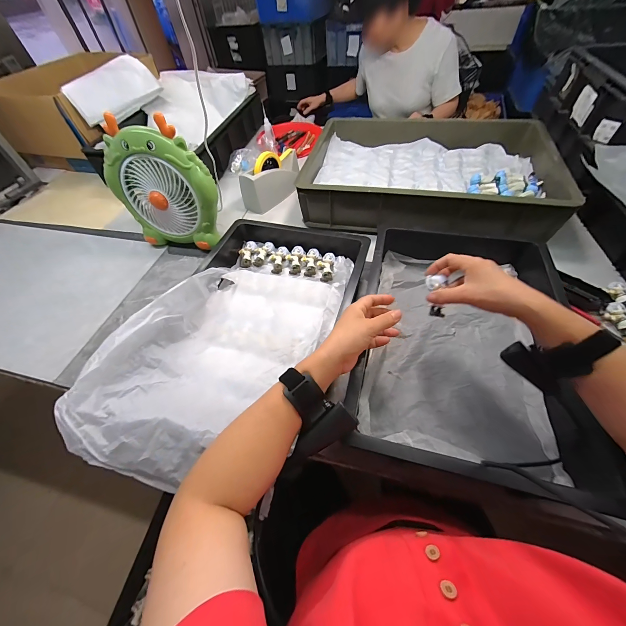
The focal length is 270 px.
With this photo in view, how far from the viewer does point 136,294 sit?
58.9 centimetres

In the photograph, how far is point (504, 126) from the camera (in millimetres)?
681

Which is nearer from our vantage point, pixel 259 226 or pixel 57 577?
pixel 259 226

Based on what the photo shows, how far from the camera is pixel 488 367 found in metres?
0.450

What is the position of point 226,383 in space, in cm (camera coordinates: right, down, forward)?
(-13.4, 10.8, 41.8)

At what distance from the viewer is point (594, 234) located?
0.569 metres

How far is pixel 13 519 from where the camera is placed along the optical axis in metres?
1.090

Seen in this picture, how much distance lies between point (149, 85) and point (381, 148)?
2.663 feet

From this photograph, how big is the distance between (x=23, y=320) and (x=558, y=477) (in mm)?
929

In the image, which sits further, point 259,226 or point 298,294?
point 259,226

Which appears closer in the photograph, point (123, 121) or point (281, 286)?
point (281, 286)

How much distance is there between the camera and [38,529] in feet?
3.592

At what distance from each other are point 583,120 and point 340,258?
0.632 m

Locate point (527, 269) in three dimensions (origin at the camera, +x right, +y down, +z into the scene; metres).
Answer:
(0.409, -0.082, 0.517)

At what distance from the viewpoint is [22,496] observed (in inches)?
44.00

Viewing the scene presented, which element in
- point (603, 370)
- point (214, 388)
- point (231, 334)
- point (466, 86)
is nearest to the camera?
point (603, 370)

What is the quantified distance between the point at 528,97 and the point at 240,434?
178.4 cm

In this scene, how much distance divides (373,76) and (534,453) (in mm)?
1233

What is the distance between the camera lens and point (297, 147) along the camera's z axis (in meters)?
0.940

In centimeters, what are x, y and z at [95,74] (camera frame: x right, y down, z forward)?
(-64.3, -70.8, 80.3)

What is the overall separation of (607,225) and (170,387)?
2.787 ft

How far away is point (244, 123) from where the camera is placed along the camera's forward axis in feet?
3.049

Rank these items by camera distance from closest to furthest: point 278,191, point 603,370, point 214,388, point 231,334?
point 603,370, point 214,388, point 231,334, point 278,191
